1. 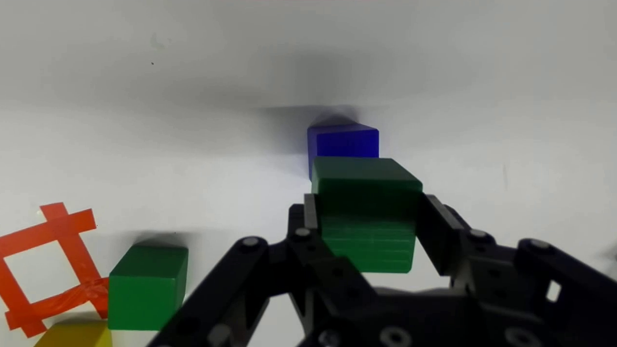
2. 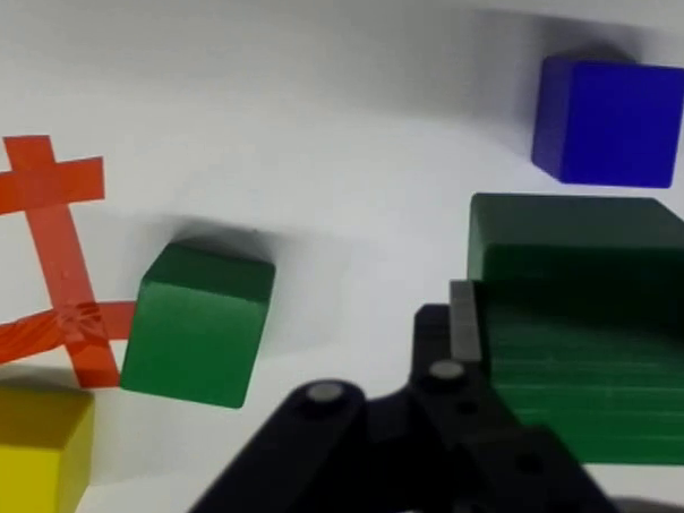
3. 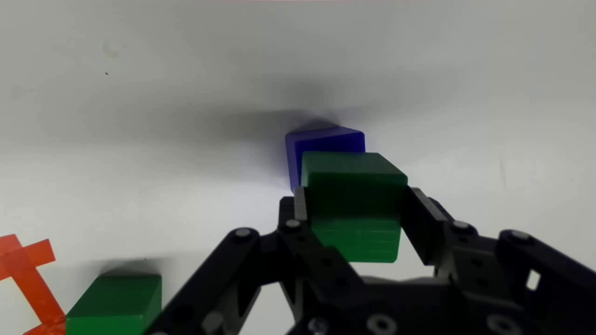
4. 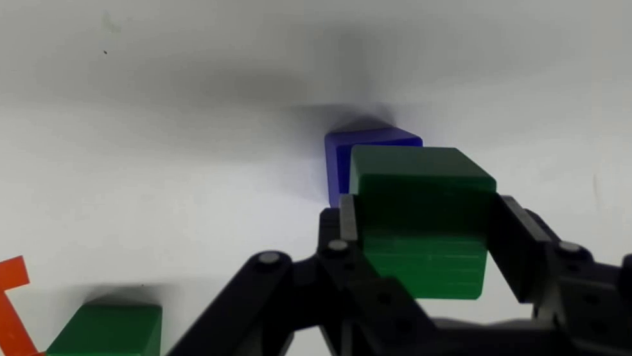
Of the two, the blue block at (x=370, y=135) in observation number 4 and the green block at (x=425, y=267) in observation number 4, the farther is the blue block.
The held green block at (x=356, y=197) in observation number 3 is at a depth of 16.7 centimetres.
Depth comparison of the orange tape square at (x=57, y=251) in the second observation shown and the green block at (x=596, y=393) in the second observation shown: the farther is the orange tape square.
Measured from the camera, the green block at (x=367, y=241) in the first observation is 17.1 centimetres away.
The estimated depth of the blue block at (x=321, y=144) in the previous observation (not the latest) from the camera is 22.3 centimetres.
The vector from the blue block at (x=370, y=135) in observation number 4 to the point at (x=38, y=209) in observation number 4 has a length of 20.0 centimetres.
